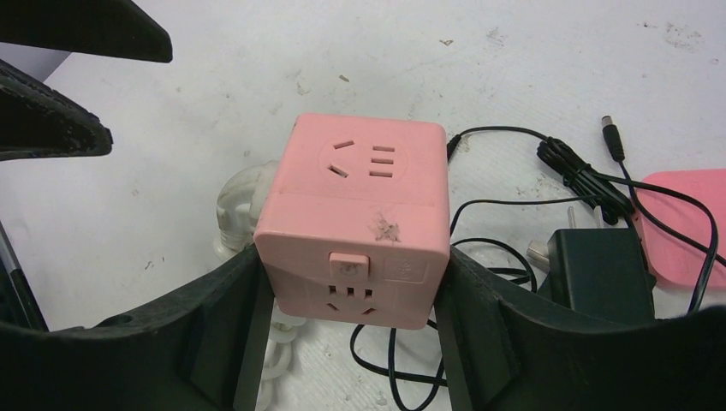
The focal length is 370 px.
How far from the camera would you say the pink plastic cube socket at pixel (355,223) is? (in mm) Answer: 110 mm
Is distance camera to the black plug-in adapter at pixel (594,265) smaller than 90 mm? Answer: No
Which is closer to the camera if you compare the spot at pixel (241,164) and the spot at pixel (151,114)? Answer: The spot at pixel (241,164)
